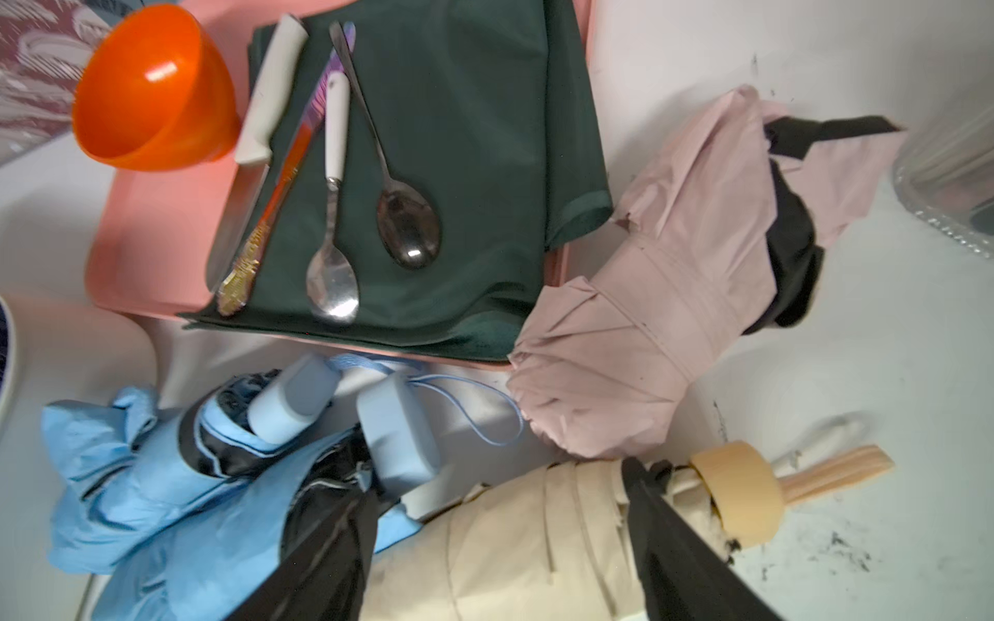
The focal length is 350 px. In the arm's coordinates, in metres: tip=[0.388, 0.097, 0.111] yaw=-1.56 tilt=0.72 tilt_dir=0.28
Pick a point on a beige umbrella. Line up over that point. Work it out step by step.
Beige umbrella: pixel (512, 538)
Where the gripper would land: (530, 463)
Offset right in the image ≈ -0.005 m
Offset up in the image ≈ -0.023 m
Image right, in the arm's axes = (cos(yaw), sin(yaw)) = (cos(-1.56), sin(-1.56)) = (0.011, -1.000)
Image up, in the arm's axes = (-sin(yaw), cos(yaw)) = (1.000, 0.011)
Move = offset right × image right + offset up × image up = -0.005 × (0.011, -1.000) + (-0.023) × (1.000, 0.011) = (-0.023, 0.005) m
Target = tip + move = (0.388, 0.097) + (-0.023, 0.005) = (0.365, 0.102) m
Distance to move = √((-0.023)² + 0.005²) = 0.024 m
Lined up before the move (within 0.02 m)? 0.024 ≥ 0.02, so no
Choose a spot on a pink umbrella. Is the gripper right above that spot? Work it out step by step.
Pink umbrella: pixel (645, 322)
Where the gripper would land: (530, 463)
Offset right in the image ≈ 0.049 m
Offset up in the image ≈ 0.053 m
Image right, in the arm's axes = (cos(yaw), sin(yaw)) = (cos(-1.56), sin(-1.56)) = (0.011, -1.000)
Image up, in the arm's axes = (-sin(yaw), cos(yaw)) = (1.000, 0.011)
Move = offset right × image right + offset up × image up = 0.049 × (0.011, -1.000) + 0.053 × (1.000, 0.011) = (0.054, -0.048) m
Target = tip + move = (0.388, 0.097) + (0.054, -0.048) = (0.442, 0.049) m
Distance to move = √(0.054² + (-0.048)²) = 0.072 m
Lined up (within 0.02 m)? 0.072 ≥ 0.02, so no
